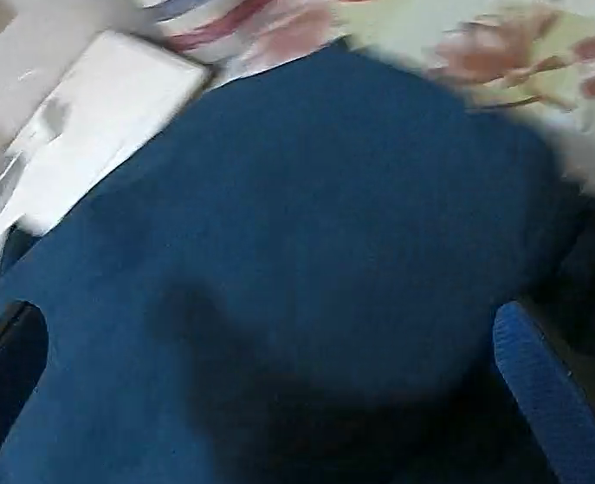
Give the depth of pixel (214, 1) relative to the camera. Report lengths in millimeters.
647 mm
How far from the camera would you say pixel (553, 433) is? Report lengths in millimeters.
84 mm
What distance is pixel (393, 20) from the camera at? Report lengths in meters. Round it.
0.28 m
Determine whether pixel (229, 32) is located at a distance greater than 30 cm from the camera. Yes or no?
yes
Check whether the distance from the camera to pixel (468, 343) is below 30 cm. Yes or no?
yes
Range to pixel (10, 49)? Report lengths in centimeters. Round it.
81 cm
